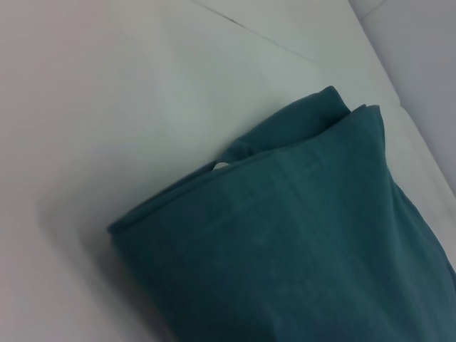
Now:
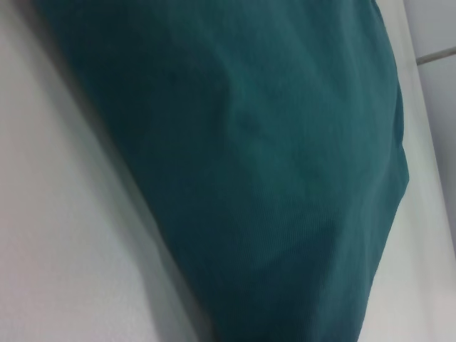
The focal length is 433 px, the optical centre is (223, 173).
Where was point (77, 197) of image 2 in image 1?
out of view
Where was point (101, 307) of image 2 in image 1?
out of view
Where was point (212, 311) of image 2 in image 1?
out of view
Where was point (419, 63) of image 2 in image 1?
out of view
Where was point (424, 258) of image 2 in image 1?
out of view
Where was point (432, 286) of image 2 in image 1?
out of view
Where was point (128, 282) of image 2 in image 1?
out of view
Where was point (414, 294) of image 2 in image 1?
out of view
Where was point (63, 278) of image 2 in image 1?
out of view
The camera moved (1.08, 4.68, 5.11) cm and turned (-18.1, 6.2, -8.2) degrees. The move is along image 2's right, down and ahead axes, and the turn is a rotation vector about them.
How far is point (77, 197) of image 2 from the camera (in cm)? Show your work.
In image 1: out of view, so can't triangulate
Depth ~ 14.4 cm
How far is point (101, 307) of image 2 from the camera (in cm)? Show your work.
In image 1: out of view, so can't triangulate
Depth ~ 14.4 cm
